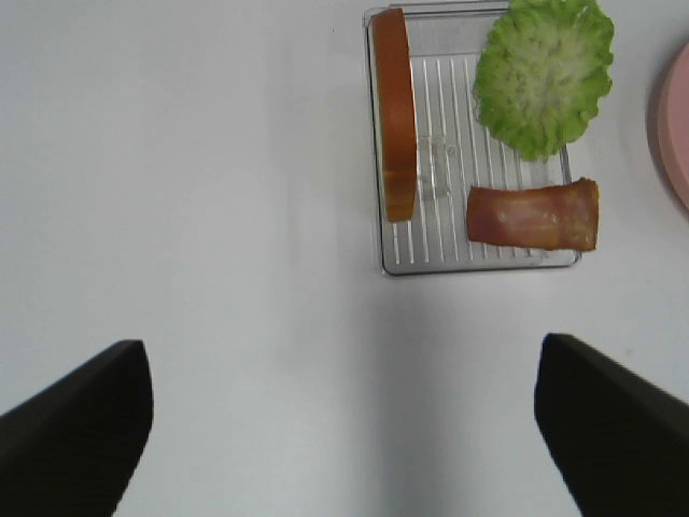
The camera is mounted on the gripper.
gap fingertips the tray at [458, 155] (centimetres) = 32.3
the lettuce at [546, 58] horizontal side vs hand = right
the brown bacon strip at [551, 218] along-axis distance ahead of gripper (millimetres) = 253
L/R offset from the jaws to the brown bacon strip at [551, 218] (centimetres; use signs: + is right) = +15.1
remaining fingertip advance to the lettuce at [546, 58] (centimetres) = 29.1
